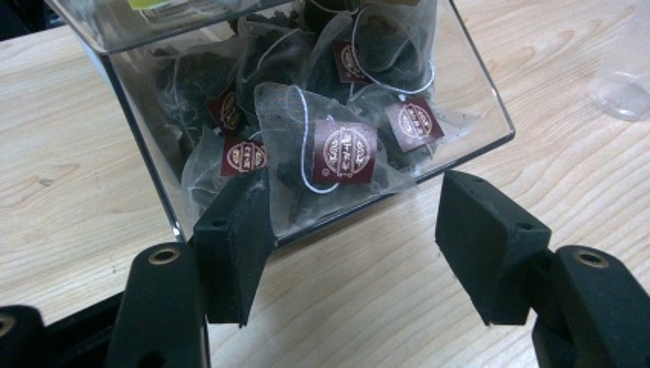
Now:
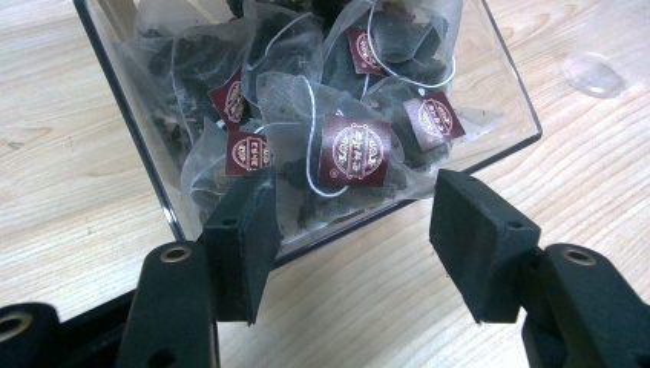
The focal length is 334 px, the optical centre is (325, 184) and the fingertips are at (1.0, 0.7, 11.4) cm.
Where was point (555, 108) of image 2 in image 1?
[581, 133]
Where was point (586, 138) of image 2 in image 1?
[616, 167]
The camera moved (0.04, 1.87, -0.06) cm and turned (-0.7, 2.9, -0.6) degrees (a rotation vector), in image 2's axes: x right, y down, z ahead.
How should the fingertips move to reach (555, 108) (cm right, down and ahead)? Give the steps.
In image 1: (581, 133)
Lens distortion: small
Corrected for the turn = (581, 133) rotated by (0.7, -2.9, 0.6) degrees = (556, 133)
Disparity in y = 133 - 108 = 25 px
Pixels from centre = 133 - 184 = -51 px
Depth = (focal length * move down - pixels from centre * move ahead) / disparity = (334 * 1.87 - (-51) * (-0.06)) / 25 = (624.58 - 3.06) / 25 = 621.52 / 25 = 24.9 cm
Right of the camera: about 17.4 cm
Down from the camera: about -5.8 cm
From the fingertips = (right, down, depth) - fingertips = (17.4, -5.8, 24.9) - (1.0, 0.7, 11.4) = (16.4, -6.5, 13.5) cm
If I closed now, would that point be between the fingertips? no
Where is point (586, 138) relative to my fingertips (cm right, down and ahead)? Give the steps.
In image 1: (616, 167)
Lens distortion: small
Corrected for the turn = (616, 167) rotated by (0.7, -2.9, 0.6) degrees = (588, 167)
Disparity in y = 167 - 138 = 29 px
Pixels from centre = 167 - 184 = -17 px
Depth = (focal length * move down - pixels from centre * move ahead) / disparity = (334 * 1.87 - (-17) * (-0.06)) / 29 = (624.58 - 1.02) / 29 = 623.56 / 29 = 21.5 cm
Right of the camera: about 17.0 cm
Down from the camera: about -3.0 cm
From the fingertips = (right, down, depth) - fingertips = (17.0, -3.0, 21.5) - (1.0, 0.7, 11.4) = (16.0, -3.7, 10.1) cm
If I closed now, would that point be between the fingertips? no
